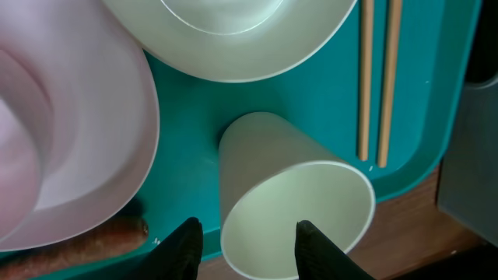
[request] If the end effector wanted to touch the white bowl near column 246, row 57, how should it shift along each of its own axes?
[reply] Move 0.1 centimeters left, 5.3 centimeters up and 7.1 centimeters forward.
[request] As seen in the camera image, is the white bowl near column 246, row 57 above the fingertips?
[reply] Yes.
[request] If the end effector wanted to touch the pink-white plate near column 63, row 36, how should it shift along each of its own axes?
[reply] Move 9.9 centimeters left, 6.4 centimeters up and 7.3 centimeters forward.
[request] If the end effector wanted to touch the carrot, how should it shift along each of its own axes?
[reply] Move 9.0 centimeters left, 6.3 centimeters down and 5.5 centimeters forward.
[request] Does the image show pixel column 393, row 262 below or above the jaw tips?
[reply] In the image, pixel column 393, row 262 is below the jaw tips.
